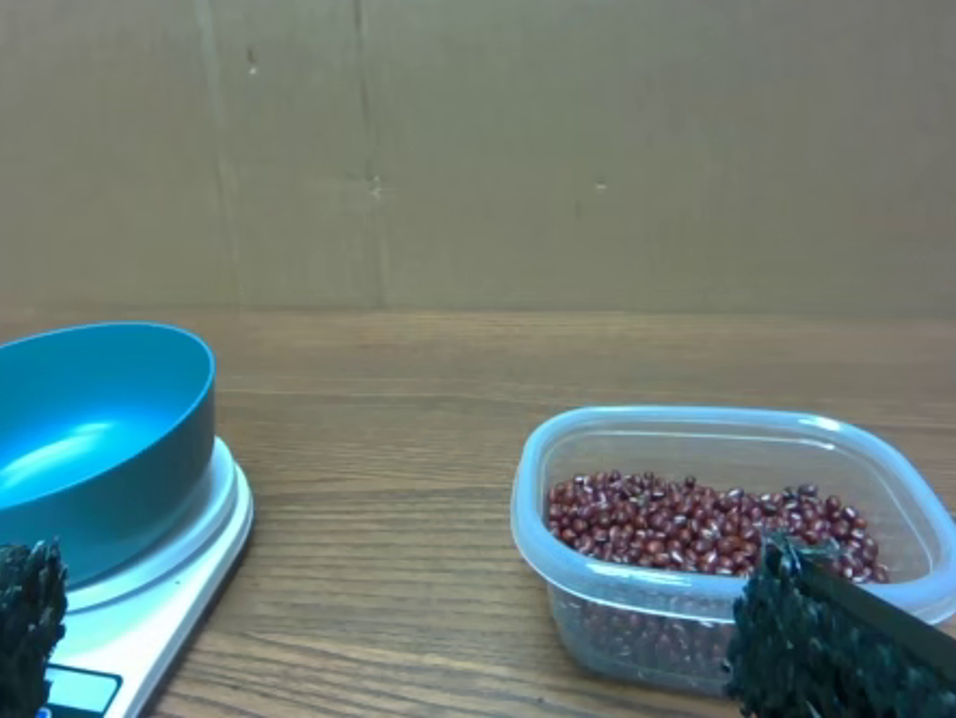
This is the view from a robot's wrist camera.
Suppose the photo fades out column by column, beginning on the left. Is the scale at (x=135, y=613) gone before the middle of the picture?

Yes

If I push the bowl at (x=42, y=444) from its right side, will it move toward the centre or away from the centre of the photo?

Away from the centre

